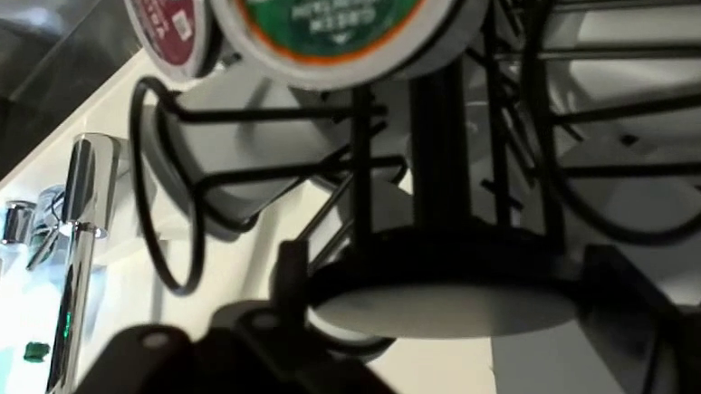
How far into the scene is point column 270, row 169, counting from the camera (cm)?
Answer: 18.7
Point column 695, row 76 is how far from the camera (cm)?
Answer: 16.3
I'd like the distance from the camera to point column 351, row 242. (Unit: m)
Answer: 0.148
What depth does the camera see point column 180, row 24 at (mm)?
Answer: 168
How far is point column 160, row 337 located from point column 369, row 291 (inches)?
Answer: 1.8
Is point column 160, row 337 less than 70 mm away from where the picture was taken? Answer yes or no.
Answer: No
